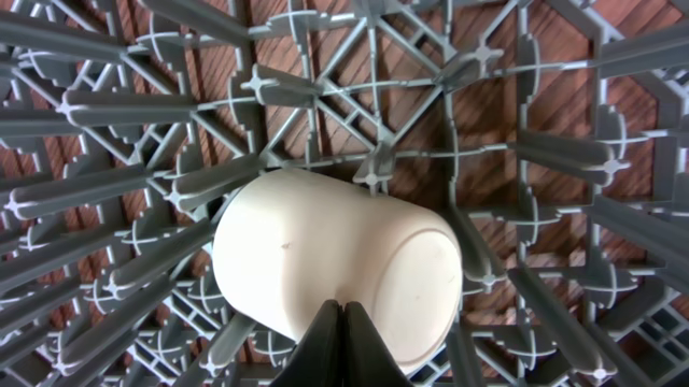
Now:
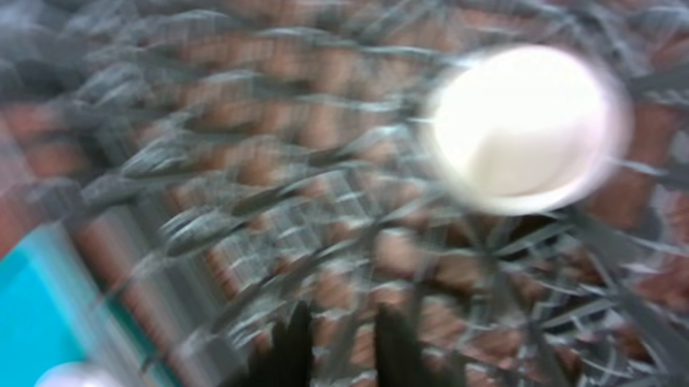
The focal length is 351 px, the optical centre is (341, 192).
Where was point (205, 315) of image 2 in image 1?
out of view
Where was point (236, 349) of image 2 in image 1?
out of view
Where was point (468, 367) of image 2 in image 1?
out of view
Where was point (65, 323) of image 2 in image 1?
out of view
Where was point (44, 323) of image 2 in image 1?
out of view
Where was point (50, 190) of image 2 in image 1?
out of view
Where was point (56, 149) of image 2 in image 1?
out of view
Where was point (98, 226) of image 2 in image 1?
out of view
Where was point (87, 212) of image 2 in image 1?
out of view
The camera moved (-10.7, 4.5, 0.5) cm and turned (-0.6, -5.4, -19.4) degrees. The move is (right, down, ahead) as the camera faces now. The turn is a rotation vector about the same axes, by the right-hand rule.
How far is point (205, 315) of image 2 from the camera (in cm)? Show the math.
In image 1: out of view, so can't triangulate
Depth by eye ~ 26.9 cm
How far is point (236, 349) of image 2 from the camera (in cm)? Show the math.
In image 1: out of view, so can't triangulate
Depth by eye ~ 27.4 cm
